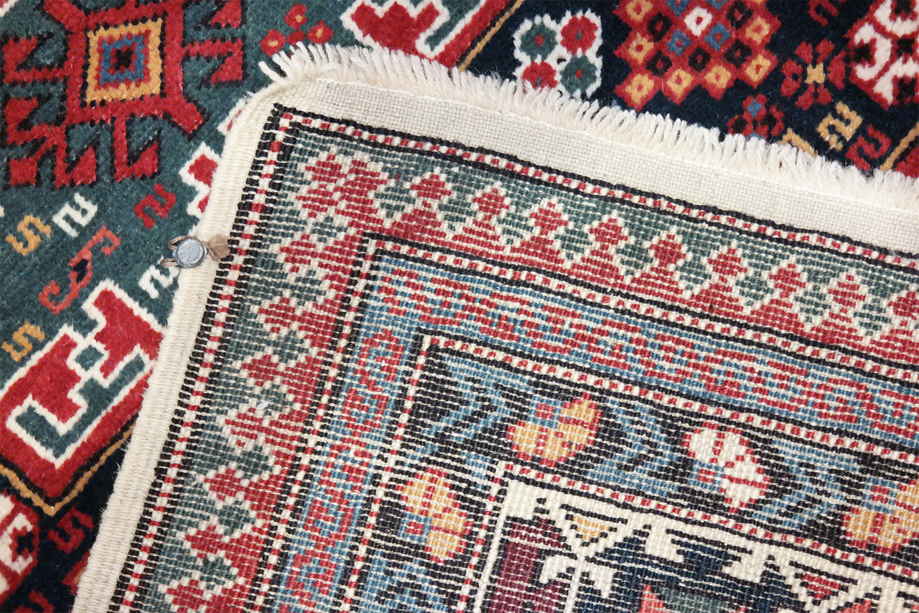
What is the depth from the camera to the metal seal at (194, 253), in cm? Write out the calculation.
Opposite edges: (163, 258), (227, 255)
True size parallel to the image plane ≈ 2.4 cm
Size in pixels = sqrt((227 - 163)^2 + (258 - 255)^2) = 64 px
Focal length ≈ 2040 px
Distance from the camera = focal length * true size / size in pixels = 2040 * 2.4 / 64 = 76.5 cm
